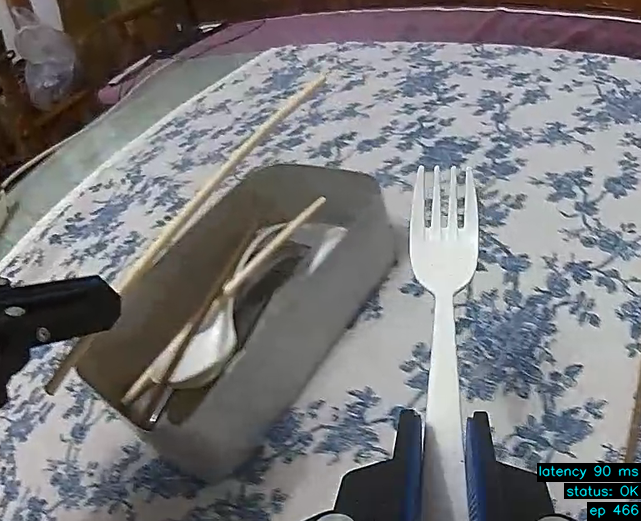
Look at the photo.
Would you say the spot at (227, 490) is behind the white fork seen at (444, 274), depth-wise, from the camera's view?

Yes.

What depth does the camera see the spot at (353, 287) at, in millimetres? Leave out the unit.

307

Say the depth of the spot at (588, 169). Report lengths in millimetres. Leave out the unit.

356

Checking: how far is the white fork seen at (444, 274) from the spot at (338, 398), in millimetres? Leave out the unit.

131

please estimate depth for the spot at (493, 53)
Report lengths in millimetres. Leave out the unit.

585

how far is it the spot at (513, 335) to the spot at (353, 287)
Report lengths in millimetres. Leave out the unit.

99

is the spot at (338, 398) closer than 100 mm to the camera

No.

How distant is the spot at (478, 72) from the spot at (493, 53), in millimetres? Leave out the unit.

69

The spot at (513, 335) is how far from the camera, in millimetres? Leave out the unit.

267

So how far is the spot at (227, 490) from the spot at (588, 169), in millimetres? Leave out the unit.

340

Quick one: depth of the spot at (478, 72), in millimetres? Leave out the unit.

545

